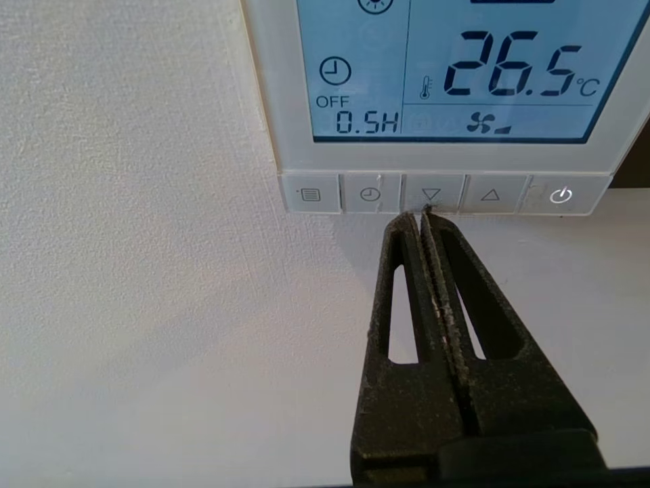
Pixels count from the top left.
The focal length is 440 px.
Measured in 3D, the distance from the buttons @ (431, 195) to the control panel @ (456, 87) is 32mm.
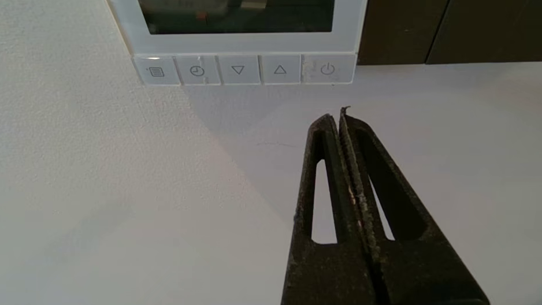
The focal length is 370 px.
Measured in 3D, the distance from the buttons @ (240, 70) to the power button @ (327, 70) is 35mm.
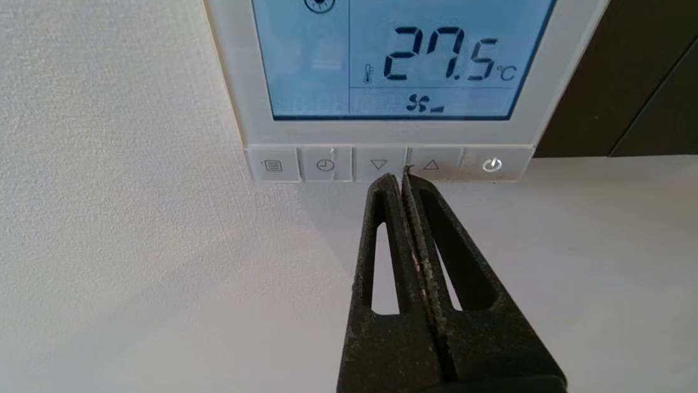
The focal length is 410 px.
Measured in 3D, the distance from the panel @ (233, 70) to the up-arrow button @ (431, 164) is 60mm.
